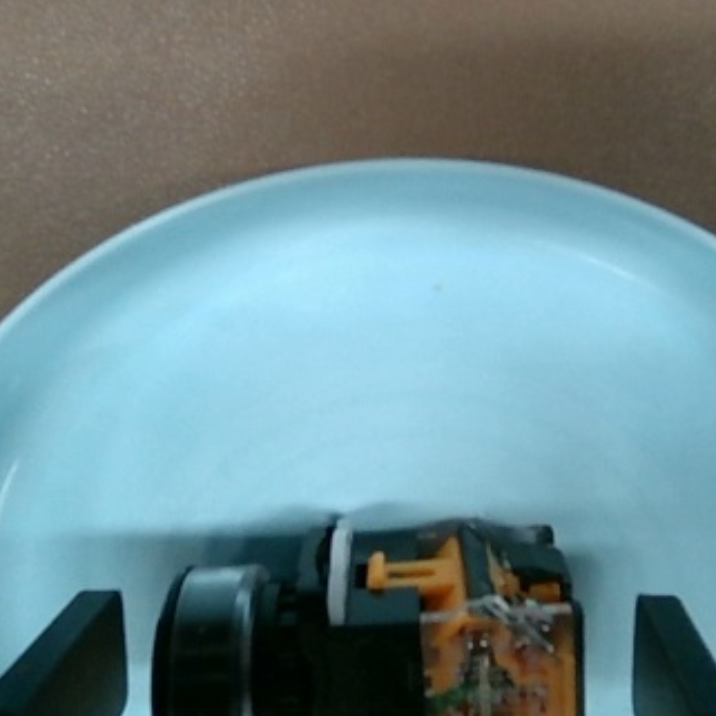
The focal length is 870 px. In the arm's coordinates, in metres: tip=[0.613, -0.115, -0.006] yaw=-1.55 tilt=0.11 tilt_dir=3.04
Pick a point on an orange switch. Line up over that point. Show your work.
Orange switch: at (380, 652)
Spot straight below the gripper: (378, 641)
Error right in the picture ≈ 0.003 m
Error up in the picture ≈ 0.016 m
Picture right, in the arm's axes = (cos(yaw), sin(yaw)) = (cos(-1.55), sin(-1.55)) = (0.021, -1.000)
Picture up, in the arm's axes = (-sin(yaw), cos(yaw)) = (1.000, 0.021)
Move = error right · picture right + error up · picture up = 0.003 · (0.021, -1.000) + 0.016 · (1.000, 0.021) = (0.016, -0.003) m
New position = tip + move = (0.613, -0.115) + (0.016, -0.003) = (0.629, -0.118) m
Distance to move = √(0.016² + (-0.003)²) = 0.016 m
Already lined up (within 0.02 m)? 0.016 < 0.02, so yes
